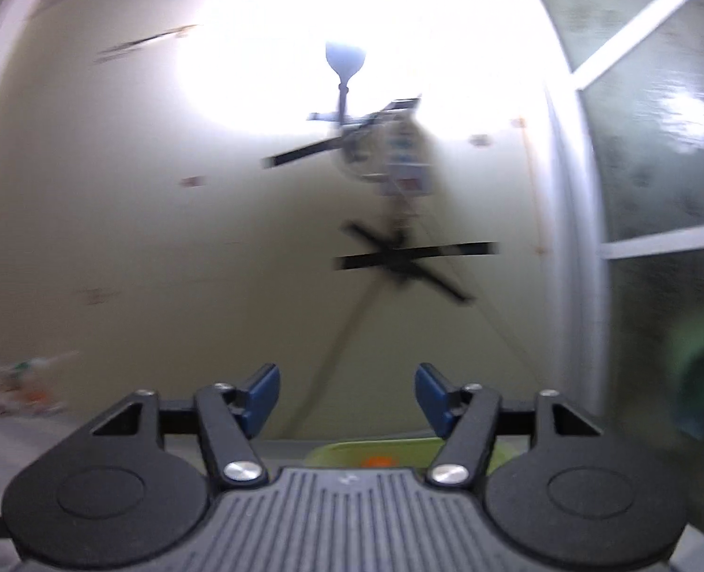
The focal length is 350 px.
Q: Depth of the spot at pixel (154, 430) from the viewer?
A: 64 millimetres.
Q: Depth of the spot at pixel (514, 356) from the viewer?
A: 504 millimetres.
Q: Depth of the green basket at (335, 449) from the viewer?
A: 311 millimetres.
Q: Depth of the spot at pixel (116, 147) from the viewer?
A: 490 millimetres.
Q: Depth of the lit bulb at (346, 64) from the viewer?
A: 368 millimetres.
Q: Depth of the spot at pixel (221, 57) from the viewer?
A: 502 millimetres.
